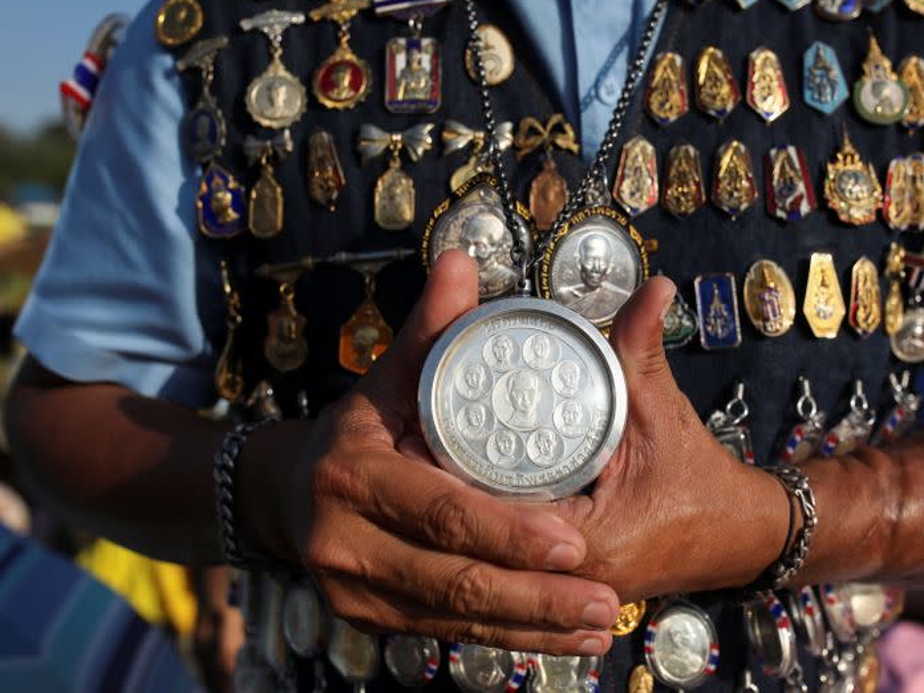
So how far away from us is the spot at pixel (841, 77) in this picture?
=> about 0.740 m
Nearer to camera: the silver pendant at (522, 398), or the medal with crown emblem at (852, 186)?
=> the silver pendant
Need depth of the bow-shaped pin at (394, 141) from the camera.
=> about 0.715 m
camera to the gold pendant at (229, 352) distance pls
=> about 0.734 m
